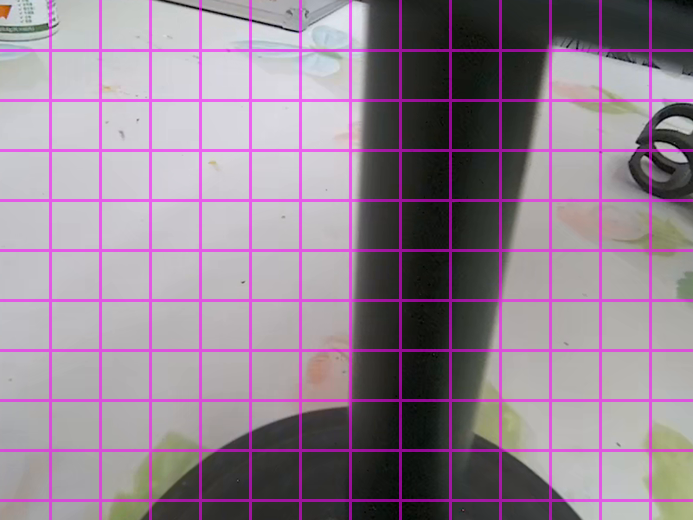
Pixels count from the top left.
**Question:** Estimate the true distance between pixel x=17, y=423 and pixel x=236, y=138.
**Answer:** Approx. 17.6 cm.

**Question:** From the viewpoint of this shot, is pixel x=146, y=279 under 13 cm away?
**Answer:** No.

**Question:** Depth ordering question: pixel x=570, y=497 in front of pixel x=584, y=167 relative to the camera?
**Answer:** Yes.

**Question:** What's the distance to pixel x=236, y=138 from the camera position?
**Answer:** Approx. 30.7 cm.

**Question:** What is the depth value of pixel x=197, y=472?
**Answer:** Approx. 14.4 cm.

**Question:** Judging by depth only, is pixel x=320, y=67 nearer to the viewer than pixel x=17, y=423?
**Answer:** No.

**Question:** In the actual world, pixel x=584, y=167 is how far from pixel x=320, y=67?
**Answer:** Approx. 19.1 cm.

